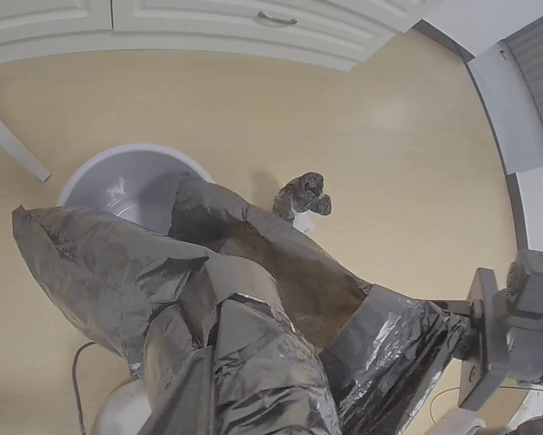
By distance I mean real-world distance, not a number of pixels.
Please give distance of pixel (194, 148) from pixel (83, 397). -> 0.628 m.
I'm wondering how far pixel (239, 125) is from pixel (63, 78). -> 0.474 m.
what depth is pixel (239, 125) at -> 0.657 m.
Please report the distance between the lens and pixel (368, 198). -> 0.830 m.
